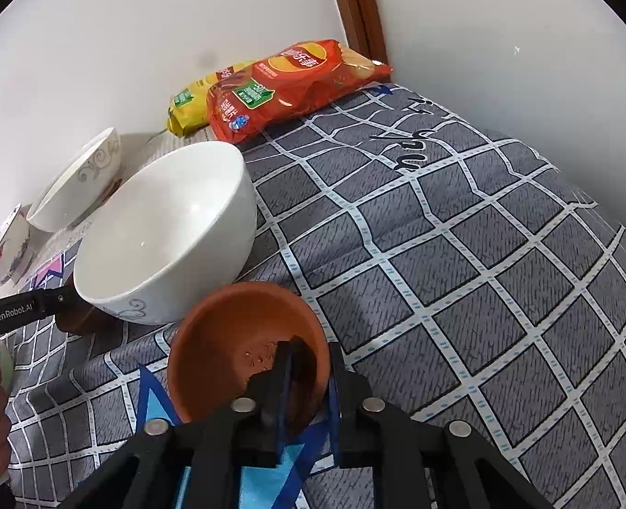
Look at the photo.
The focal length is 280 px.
Could you estimate how far the spot at pixel (419, 253) is from the camera?
approx. 14.2 centimetres
Distance of the spot at pixel (160, 326) from camera < 7 centimetres?
no
How far does the spot at pixel (364, 76) lie from the point of view of this shot?
approx. 25.8 centimetres
Of the spot at pixel (400, 174) and the spot at pixel (290, 380), which lies nearer to the camera?
the spot at pixel (290, 380)
Work out how far the spot at pixel (231, 361) is from the camera's viewpoint.
approx. 11.9 centimetres
Depth estimate for the spot at pixel (472, 348), please.
approx. 10.5 centimetres
Estimate, in the real 3D scene, the distance from the spot at pixel (400, 174) to the spot at pixel (364, 76).
approx. 17.3 centimetres
